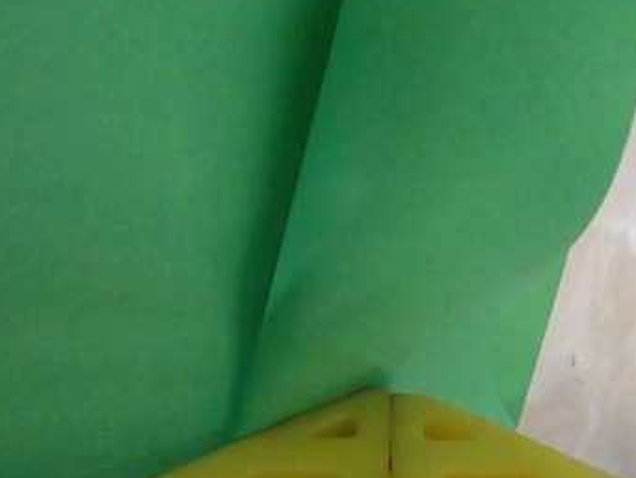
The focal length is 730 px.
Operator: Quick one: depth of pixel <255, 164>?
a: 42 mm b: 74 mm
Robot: b
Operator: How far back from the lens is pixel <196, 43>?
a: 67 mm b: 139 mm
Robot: a
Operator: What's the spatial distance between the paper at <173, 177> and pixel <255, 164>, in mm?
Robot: 9 mm
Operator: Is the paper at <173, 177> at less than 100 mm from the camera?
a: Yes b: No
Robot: a
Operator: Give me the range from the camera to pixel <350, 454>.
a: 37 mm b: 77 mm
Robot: b
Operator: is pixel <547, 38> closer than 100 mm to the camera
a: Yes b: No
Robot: a
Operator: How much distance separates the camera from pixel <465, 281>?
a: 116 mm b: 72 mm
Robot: b
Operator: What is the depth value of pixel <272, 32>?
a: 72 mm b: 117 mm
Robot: a
